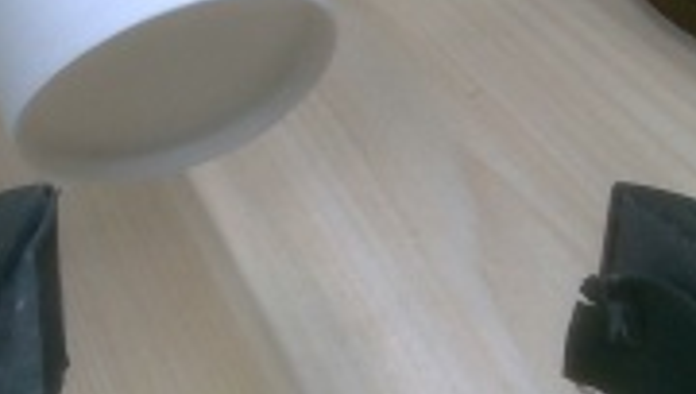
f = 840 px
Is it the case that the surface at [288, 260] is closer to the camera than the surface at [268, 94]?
no
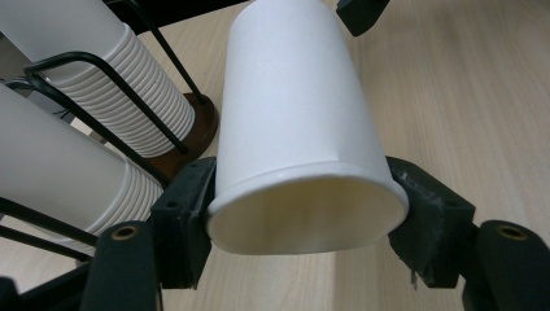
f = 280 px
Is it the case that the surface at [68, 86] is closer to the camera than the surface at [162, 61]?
yes
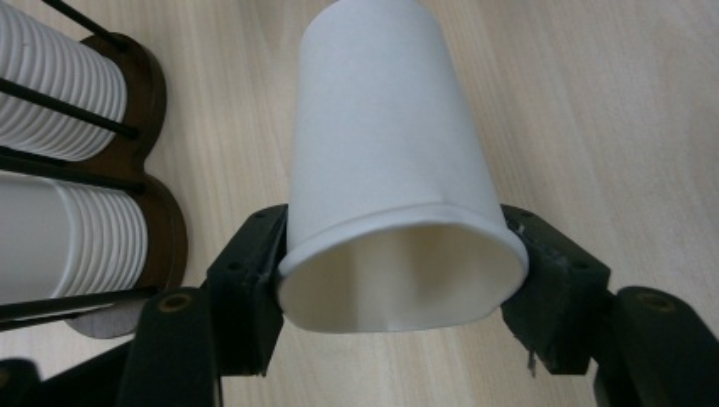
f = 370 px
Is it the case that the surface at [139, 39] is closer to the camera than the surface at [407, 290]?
no
